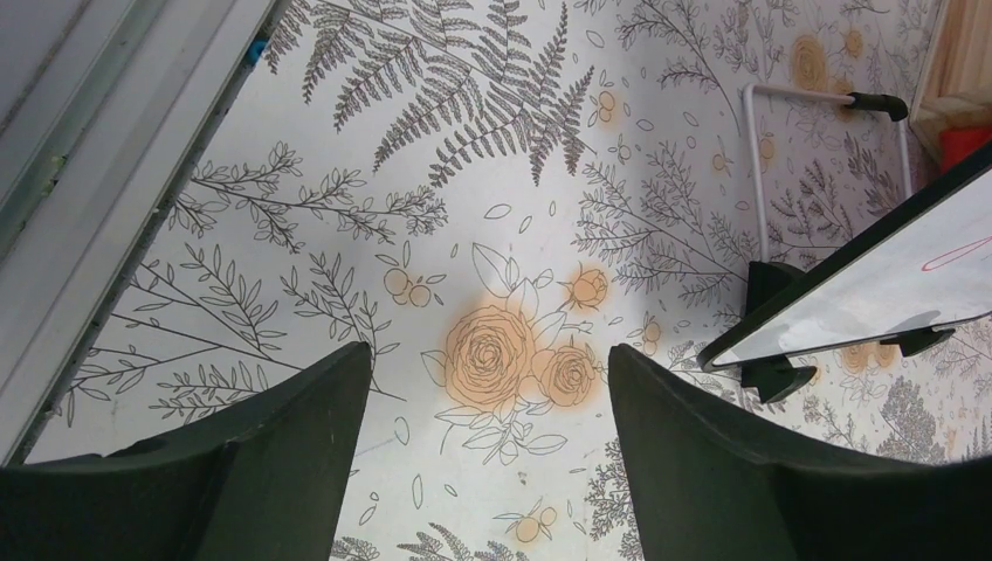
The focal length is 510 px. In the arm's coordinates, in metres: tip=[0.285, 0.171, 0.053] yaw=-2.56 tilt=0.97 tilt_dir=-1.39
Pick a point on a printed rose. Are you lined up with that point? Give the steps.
Printed rose: pixel (490, 339)
Spot straight below the gripper: (433, 337)
Offset right in the picture: about 0.024 m
Offset up in the picture: about -0.002 m
Picture right, in the arm's axes = (cos(yaw), sin(yaw)) = (cos(-2.56), sin(-2.56)) = (-0.836, -0.549)
Picture up, in the arm's axes = (-sin(yaw), cos(yaw)) = (0.549, -0.836)
Move = offset right * picture right + offset up * picture up = 0.024 * (-0.836, -0.549) + (-0.002) * (0.549, -0.836) = (-0.021, -0.012) m
Goal = tip + move = (0.285, 0.171) + (-0.021, -0.012) = (0.264, 0.159) m
Distance to move = sqrt((-0.021)^2 + (-0.012)^2) = 0.024 m
Lined up (within 0.02 m)? 0.024 >= 0.02, so no
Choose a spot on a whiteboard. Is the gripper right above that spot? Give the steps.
Whiteboard: pixel (910, 285)
Spot straight below the gripper: (433, 337)
Offset right in the picture: about 0.188 m
Offset up in the picture: about 0.019 m
Picture right, in the arm's axes = (cos(yaw), sin(yaw)) = (cos(-2.56), sin(-2.56)) = (-0.836, -0.549)
Picture up, in the arm's axes = (-sin(yaw), cos(yaw)) = (0.549, -0.836)
Move = offset right * picture right + offset up * picture up = 0.188 * (-0.836, -0.549) + 0.019 * (0.549, -0.836) = (-0.147, -0.119) m
Goal = tip + move = (0.285, 0.171) + (-0.147, -0.119) = (0.138, 0.052) m
Distance to move = sqrt((-0.147)^2 + (-0.119)^2) = 0.189 m
Lined up (within 0.02 m)? 0.189 >= 0.02, so no
